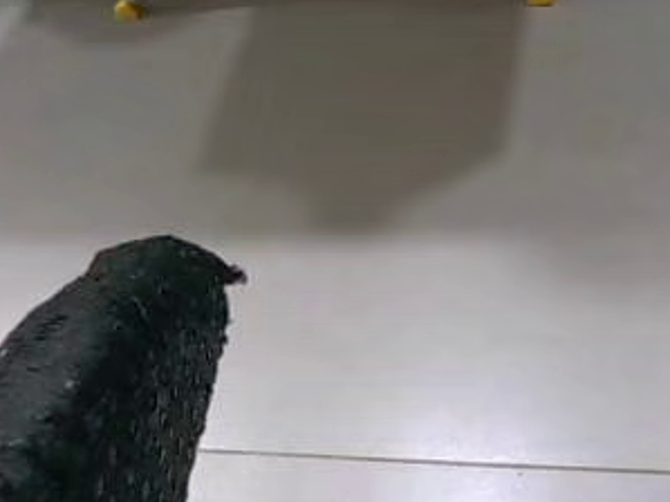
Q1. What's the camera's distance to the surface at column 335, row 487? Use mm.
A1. 810

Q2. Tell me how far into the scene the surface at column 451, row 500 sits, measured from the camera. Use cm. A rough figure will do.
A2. 77

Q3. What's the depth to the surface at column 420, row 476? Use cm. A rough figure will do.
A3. 79

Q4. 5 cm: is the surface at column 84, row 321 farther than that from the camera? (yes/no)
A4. Yes.

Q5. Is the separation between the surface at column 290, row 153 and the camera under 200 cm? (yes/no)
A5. Yes.

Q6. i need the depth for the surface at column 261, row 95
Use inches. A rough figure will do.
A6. 42

